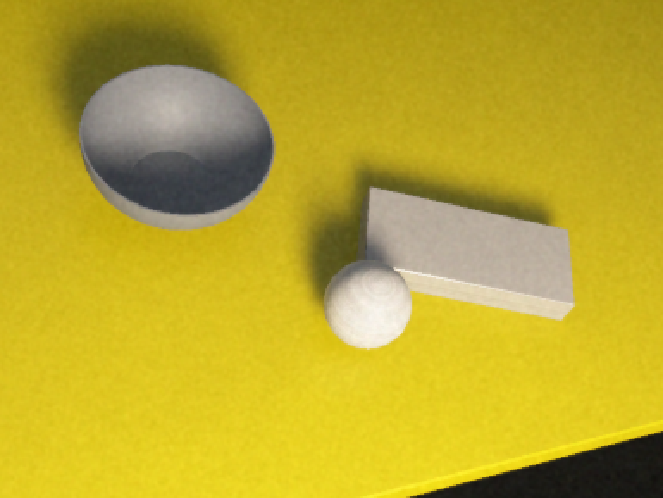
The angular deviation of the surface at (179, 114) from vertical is 40 deg.
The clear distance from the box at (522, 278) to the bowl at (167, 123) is 9.1 cm.
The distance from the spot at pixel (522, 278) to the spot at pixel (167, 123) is 32.3 cm.
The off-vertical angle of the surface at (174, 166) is 90 deg.
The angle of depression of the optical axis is 55 deg.
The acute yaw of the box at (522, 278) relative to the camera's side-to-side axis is 5 deg.
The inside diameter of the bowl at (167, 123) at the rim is 14.3 cm.
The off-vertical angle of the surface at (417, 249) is 90 deg.
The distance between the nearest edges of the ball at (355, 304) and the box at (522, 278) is 0.7 cm.
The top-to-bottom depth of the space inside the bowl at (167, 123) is 6.1 cm.
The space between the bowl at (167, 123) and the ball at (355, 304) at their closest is 8.5 cm.
